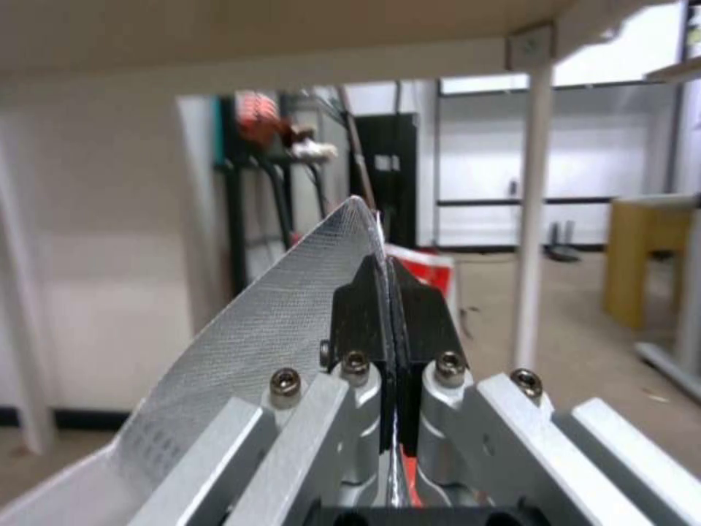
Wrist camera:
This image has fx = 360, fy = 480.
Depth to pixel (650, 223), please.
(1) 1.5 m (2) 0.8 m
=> 1
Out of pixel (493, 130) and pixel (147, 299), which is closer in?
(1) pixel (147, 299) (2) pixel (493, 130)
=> 1
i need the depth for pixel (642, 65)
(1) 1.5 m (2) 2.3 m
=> 2
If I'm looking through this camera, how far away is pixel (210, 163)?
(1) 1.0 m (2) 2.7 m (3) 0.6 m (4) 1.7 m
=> 1
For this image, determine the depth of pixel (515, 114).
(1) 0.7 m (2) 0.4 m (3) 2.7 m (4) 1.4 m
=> 3
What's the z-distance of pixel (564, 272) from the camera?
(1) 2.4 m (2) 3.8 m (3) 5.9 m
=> 1
